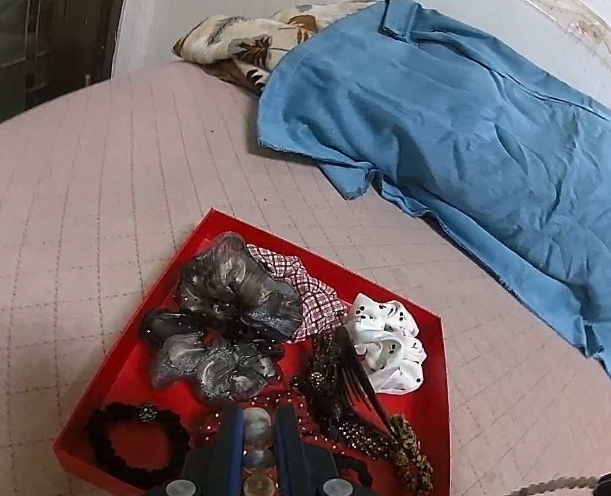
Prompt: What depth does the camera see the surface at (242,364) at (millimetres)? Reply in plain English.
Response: About 222 mm from the camera.

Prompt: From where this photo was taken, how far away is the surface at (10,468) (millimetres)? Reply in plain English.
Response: Around 133 mm.

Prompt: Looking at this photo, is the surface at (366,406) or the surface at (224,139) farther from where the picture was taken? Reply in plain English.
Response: The surface at (224,139), I'd say.

